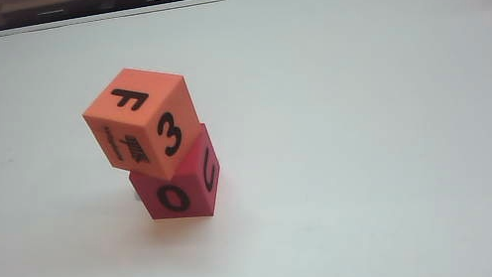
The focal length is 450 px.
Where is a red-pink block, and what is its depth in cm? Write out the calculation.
Position in the image: (184, 197)
Endpoints: (145, 205), (218, 162)
Size in pixels = √((218 − 145)² + (205 − 162)²) = 85 px
Real size ≈ 6.7 cm
Depth = focal length × real size ÷ size in pixels = 450 × 6.7 ÷ 85 = 35.5 cm
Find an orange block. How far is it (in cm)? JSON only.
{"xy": [143, 120], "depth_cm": 27.4}
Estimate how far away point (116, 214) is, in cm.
36.6
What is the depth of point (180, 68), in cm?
48.6
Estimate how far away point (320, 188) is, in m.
0.335
